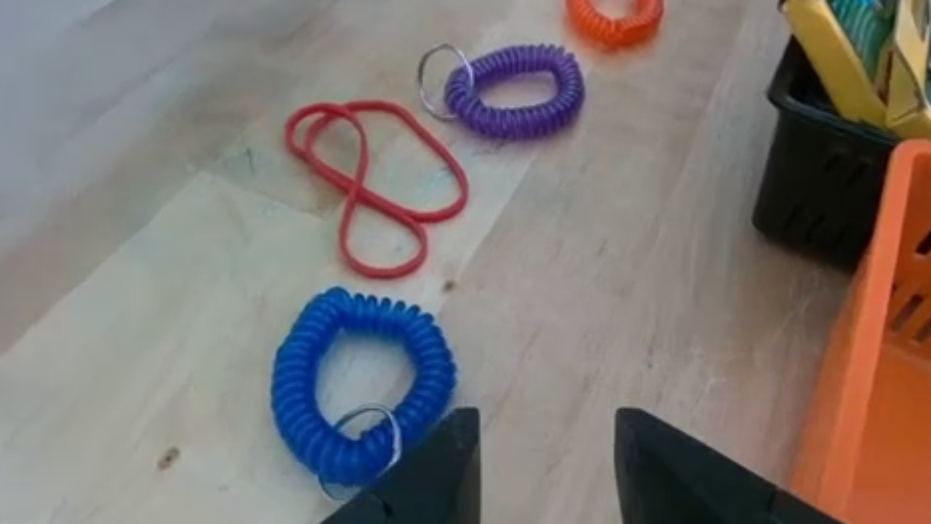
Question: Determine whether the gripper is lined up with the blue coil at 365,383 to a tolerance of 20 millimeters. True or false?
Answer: False.

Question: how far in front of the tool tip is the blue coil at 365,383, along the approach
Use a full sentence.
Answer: Projected onto the approach axis, the distance from the fingertips to the blue coil at 365,383 comes to 53 millimeters.

